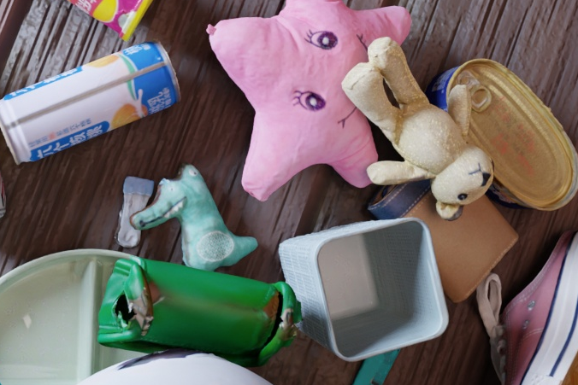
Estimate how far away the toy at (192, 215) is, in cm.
62.2
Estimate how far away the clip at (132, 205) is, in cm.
62.1
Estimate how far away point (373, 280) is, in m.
0.56
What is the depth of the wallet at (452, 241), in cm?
66.0
